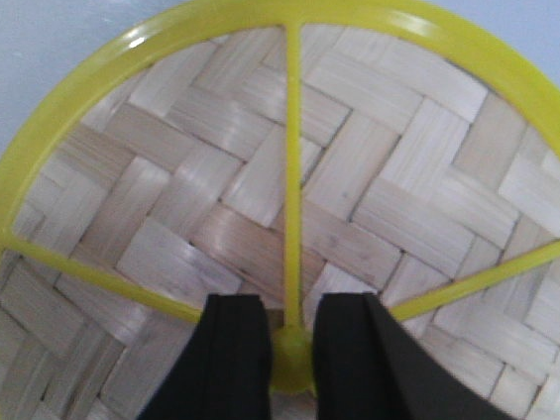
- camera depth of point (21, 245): 153 mm
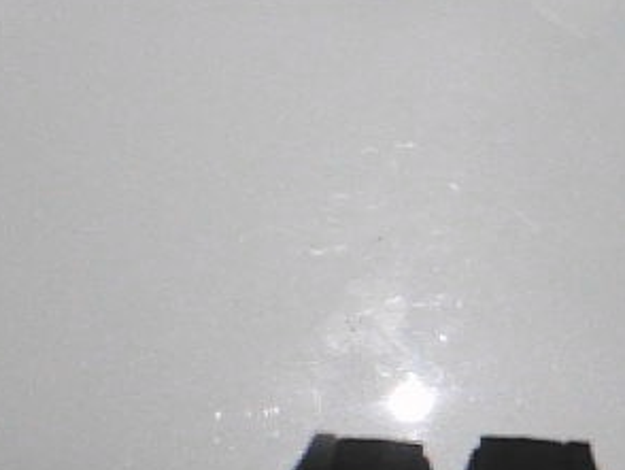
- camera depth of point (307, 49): 523 mm
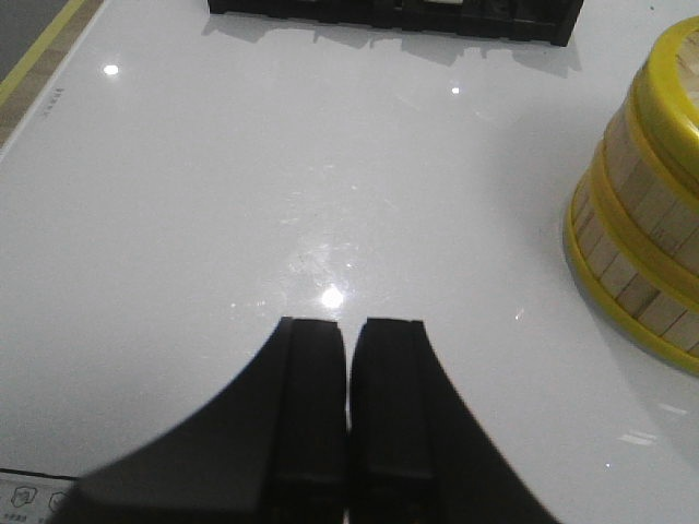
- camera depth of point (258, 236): 425 mm
